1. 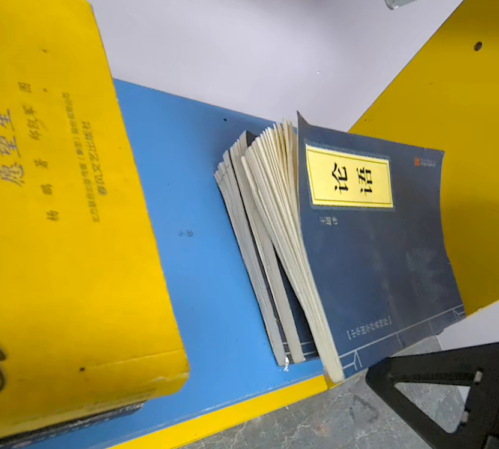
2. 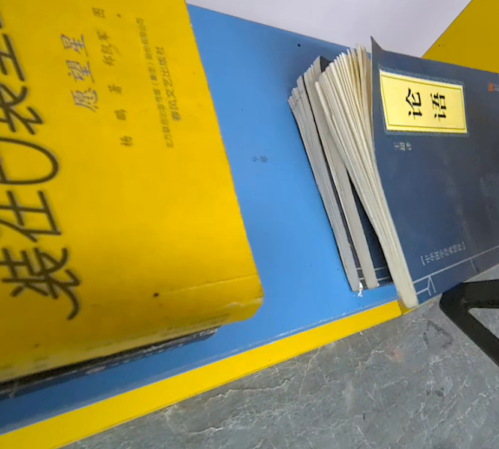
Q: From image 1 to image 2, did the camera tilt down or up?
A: Down.
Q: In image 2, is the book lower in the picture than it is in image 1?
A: No.
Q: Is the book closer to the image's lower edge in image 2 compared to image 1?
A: No.
